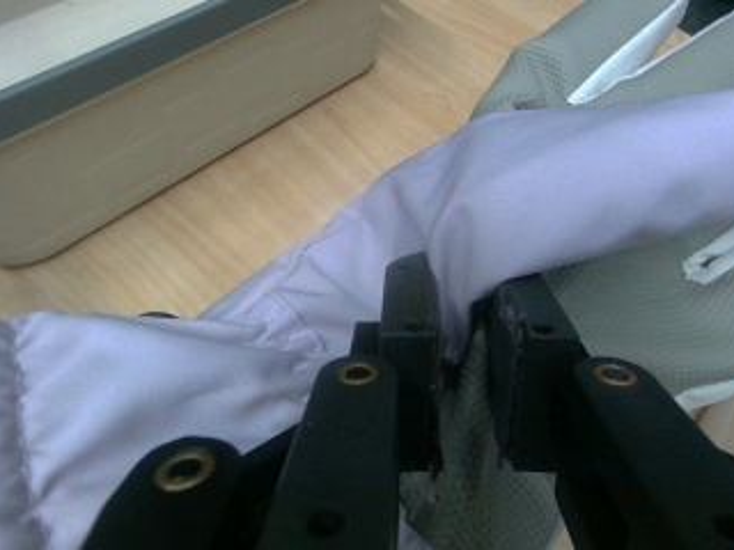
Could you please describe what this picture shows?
A black gripper is closing around a piece of lavender fabric that lies over a grey textured item on a wooden surface, with a beige, grey-rimmed container nearby.
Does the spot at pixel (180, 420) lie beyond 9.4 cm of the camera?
Yes
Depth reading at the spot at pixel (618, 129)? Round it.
8 cm
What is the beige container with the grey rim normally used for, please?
Holding or storing things.
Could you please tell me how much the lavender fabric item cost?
Sorry, the photo can't show its price.
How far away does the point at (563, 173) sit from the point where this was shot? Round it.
8 cm
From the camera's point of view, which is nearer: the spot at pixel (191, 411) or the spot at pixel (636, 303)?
The spot at pixel (636, 303)
